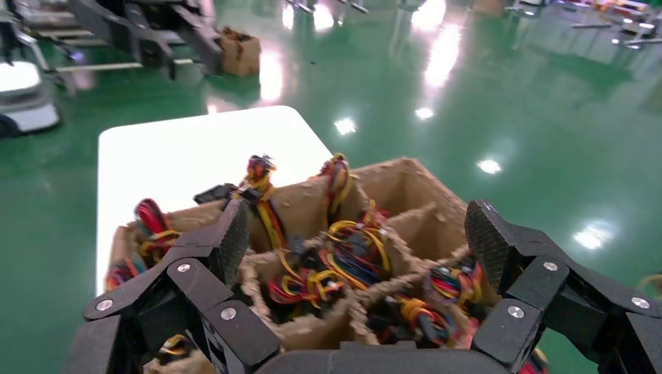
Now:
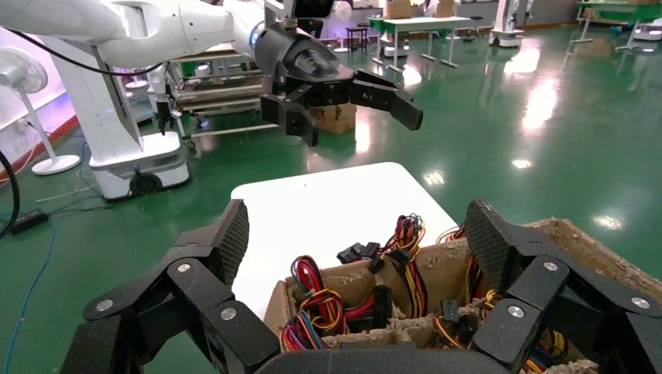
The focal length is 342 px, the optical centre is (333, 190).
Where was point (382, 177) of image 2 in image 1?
[273, 120]
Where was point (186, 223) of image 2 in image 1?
[59, 173]
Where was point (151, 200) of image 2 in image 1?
[7, 147]
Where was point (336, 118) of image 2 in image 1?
[238, 58]
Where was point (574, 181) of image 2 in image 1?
[461, 130]
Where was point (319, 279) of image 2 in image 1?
[161, 221]
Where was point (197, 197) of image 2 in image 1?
[72, 143]
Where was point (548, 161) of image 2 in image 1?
[443, 111]
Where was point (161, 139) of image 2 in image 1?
[13, 71]
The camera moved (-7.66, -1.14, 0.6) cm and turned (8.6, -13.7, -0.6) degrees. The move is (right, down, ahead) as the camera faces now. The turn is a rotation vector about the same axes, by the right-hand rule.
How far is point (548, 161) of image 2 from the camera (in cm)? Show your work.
Match in image 1: (443, 111)
Lens distortion: small
With the camera's turn undone = (443, 111) rotated by (-8.6, 13.7, 0.6) degrees = (539, 160)
Shift in x = 539 - 548 = -9 px, too small to triangulate
Estimated depth ~ 223.1 cm
